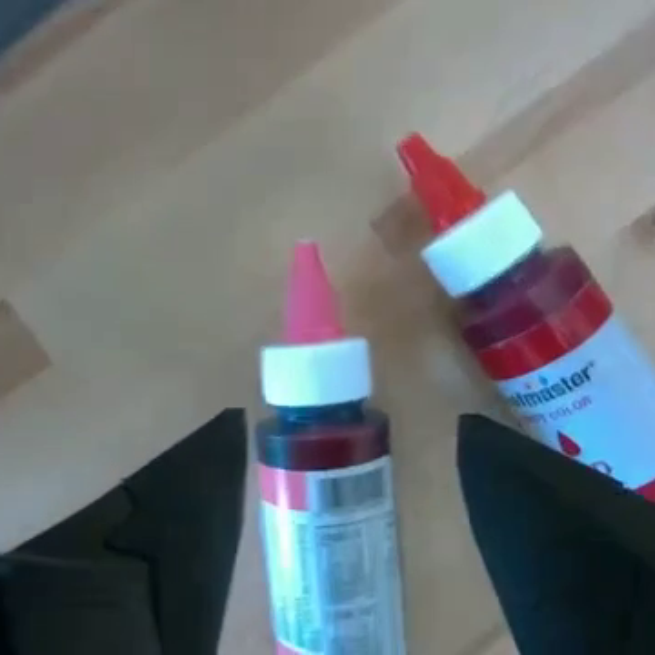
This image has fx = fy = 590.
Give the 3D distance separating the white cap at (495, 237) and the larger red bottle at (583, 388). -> 4.0cm
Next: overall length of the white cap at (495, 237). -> 2.6cm
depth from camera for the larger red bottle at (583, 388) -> 13.5cm
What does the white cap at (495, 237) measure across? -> 1.5cm
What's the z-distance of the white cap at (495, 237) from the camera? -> 13.7cm
